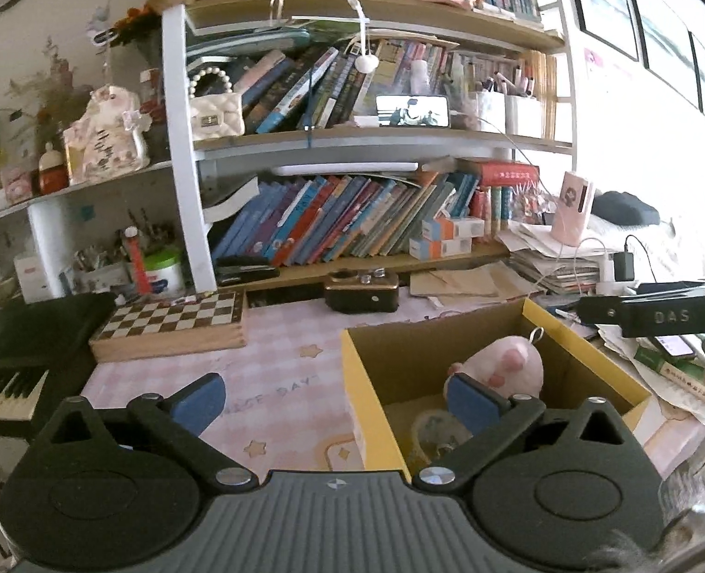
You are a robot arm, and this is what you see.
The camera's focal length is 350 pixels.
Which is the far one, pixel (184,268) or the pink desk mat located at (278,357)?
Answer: Pixel (184,268)
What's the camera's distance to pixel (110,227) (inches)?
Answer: 30.5 inches
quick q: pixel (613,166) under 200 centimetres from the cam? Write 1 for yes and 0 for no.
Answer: 1
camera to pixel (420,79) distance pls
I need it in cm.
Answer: 64.1 centimetres
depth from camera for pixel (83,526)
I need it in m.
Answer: 0.034 metres
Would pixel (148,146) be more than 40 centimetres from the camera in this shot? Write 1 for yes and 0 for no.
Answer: 1
